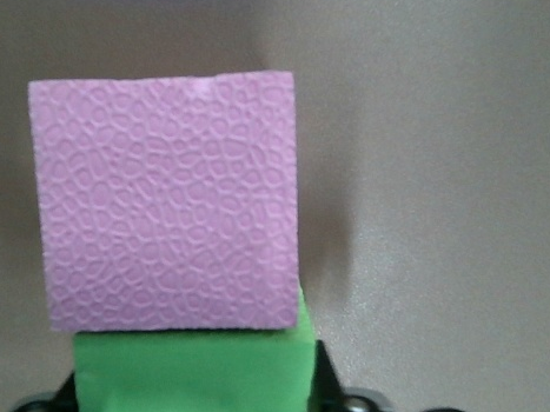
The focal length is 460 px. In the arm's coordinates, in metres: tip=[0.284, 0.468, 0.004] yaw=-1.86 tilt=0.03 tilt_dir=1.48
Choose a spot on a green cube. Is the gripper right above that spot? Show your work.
Green cube: at (196, 391)
Where the gripper would land: (208, 357)
Gap right in the picture ≈ 0.002 m
Gap up in the picture ≈ 0.018 m, after correcting for the viewing angle (in raw pixels, the point is below the landing spot)
Picture right, in the arm's axes = (cos(yaw), sin(yaw)) = (cos(-1.86), sin(-1.86)) = (-0.285, -0.958)
Picture up, in the arm's axes = (-sin(yaw), cos(yaw)) = (0.958, -0.285)
Move = gap right · picture right + gap up · picture up = 0.002 · (-0.285, -0.958) + 0.018 · (0.958, -0.285) = (0.017, -0.007) m
New position = tip + move = (0.284, 0.468) + (0.017, -0.007) = (0.301, 0.461) m
Distance to move = √(0.017² + (-0.007)²) = 0.018 m
Lined up (within 0.02 m)? 0.018 < 0.02, so yes
